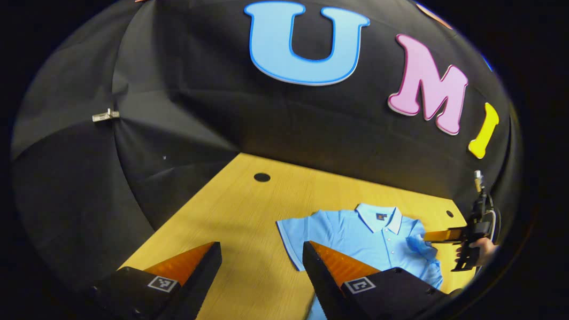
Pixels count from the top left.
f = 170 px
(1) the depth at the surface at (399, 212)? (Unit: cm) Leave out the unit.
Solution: 45
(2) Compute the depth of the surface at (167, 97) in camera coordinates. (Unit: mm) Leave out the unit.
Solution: 455
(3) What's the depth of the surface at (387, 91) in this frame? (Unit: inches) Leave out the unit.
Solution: 15
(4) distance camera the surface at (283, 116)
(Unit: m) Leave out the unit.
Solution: 0.51
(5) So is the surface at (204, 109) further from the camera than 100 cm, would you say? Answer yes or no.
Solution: no
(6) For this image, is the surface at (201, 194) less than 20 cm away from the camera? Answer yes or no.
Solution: no
